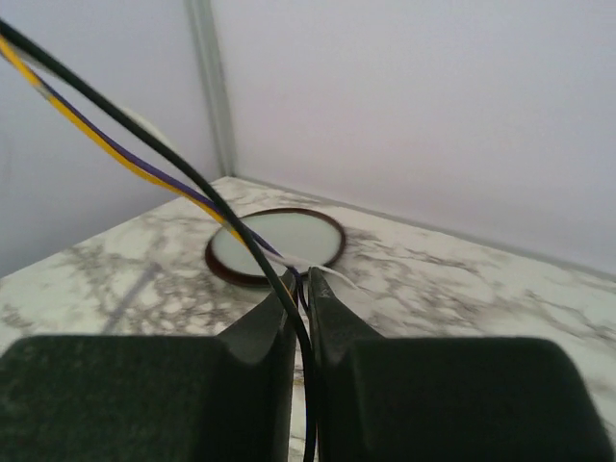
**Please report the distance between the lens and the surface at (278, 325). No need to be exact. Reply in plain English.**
The camera is separated from the surface at (278, 325) by 9 cm.

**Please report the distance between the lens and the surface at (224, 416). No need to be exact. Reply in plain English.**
The camera is separated from the surface at (224, 416) by 4 cm.

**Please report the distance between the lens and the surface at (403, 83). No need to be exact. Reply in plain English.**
The camera is separated from the surface at (403, 83) by 56 cm.

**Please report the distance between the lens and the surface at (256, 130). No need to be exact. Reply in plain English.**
The camera is separated from the surface at (256, 130) by 80 cm.

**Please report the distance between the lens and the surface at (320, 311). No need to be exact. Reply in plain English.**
The camera is separated from the surface at (320, 311) by 10 cm.

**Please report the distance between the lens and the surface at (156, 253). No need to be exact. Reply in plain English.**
The camera is separated from the surface at (156, 253) by 59 cm.

